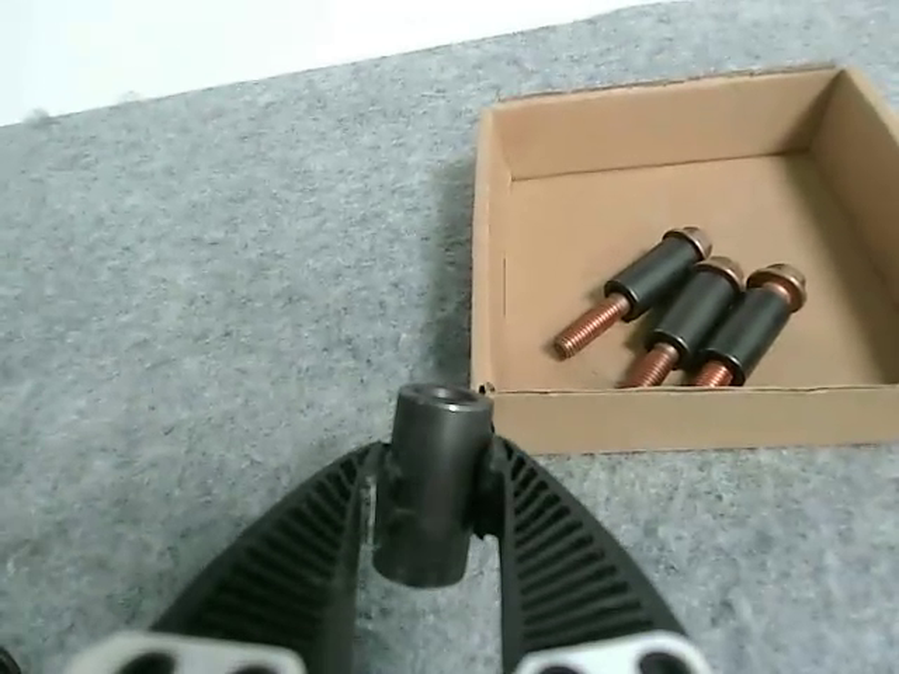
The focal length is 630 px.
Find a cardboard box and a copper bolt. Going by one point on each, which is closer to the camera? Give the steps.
Cardboard box: at (778, 162), depth: about 28.8 cm
Copper bolt: at (594, 322), depth: about 23.1 cm
Comparison: 23.1 < 28.8
Closer to the camera: copper bolt
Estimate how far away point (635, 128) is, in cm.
28.2
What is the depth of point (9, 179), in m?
0.377
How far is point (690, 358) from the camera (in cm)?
21.2
